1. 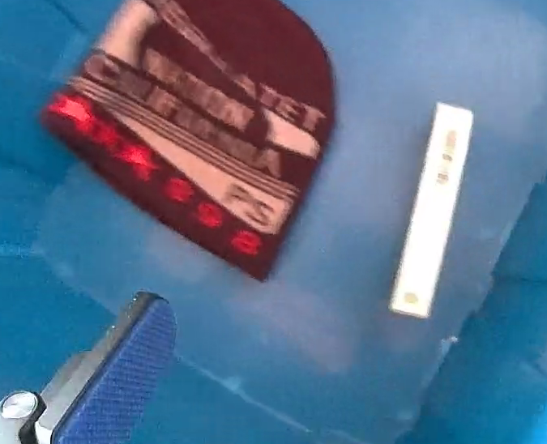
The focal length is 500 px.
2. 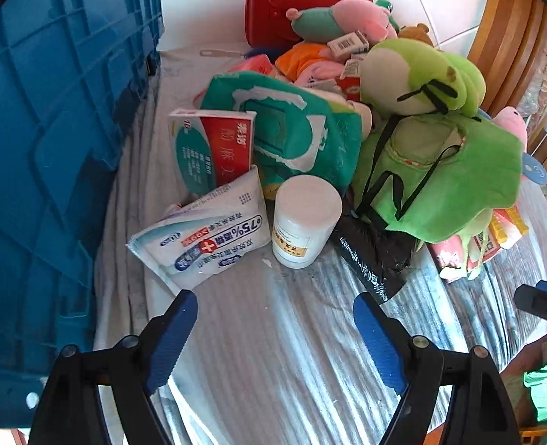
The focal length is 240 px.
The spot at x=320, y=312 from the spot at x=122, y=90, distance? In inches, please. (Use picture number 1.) ~6.5 inches
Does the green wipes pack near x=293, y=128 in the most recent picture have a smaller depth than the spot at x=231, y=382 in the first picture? yep
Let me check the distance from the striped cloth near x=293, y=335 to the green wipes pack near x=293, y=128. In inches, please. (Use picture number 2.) ~6.2 inches
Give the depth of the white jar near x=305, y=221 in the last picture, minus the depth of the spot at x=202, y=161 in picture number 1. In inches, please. -5.0 inches
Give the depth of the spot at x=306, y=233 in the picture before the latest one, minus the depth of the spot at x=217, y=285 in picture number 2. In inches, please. 3.6 inches
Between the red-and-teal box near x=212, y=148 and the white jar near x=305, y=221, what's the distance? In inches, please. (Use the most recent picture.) ~3.5 inches
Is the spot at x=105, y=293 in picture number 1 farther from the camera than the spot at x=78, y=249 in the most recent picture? yep
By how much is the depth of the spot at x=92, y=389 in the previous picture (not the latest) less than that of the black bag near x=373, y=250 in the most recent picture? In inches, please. 3.9 inches
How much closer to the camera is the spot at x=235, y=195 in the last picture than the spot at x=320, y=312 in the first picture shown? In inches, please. 4.1 inches
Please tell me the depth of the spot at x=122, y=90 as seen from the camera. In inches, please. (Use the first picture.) ~10.5 inches
